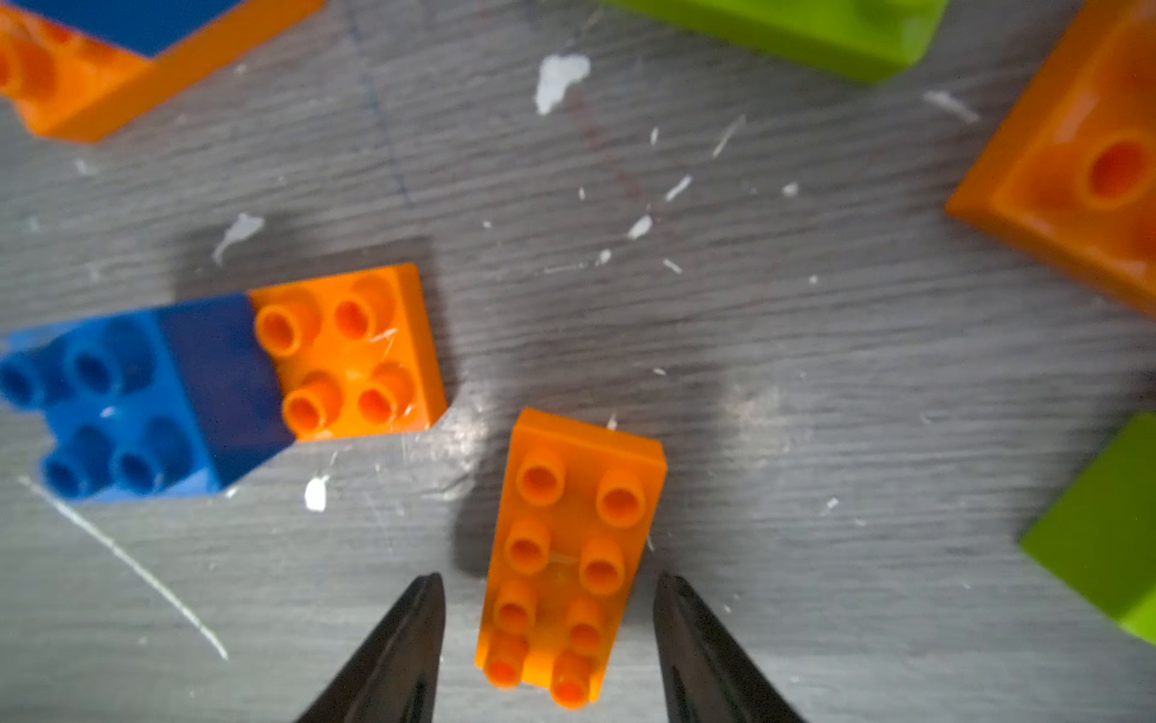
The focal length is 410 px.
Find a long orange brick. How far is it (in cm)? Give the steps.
Position in the image: (576, 550)
Endpoints: (529, 684), (596, 426)
Size in pixels = sqrt((596 - 529)**2 + (684 - 426)**2) = 267 px
Physical size ~ 6.0 cm
Depth = focal length * physical size / size in pixels = 410 * 6.0 / 267 = 9.2 cm
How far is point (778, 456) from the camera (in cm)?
8.4
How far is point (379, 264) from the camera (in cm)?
8.5
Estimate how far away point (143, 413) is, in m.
0.071
